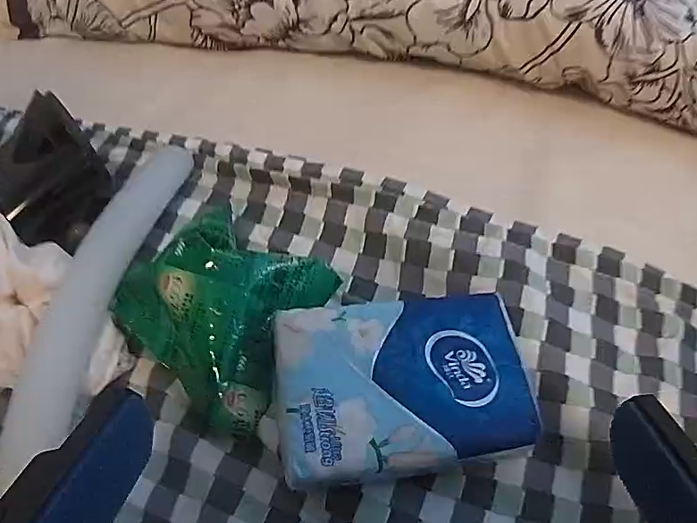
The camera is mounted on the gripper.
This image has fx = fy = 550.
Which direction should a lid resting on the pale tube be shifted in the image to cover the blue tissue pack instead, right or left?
Right

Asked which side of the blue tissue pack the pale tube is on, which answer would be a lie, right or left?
Right

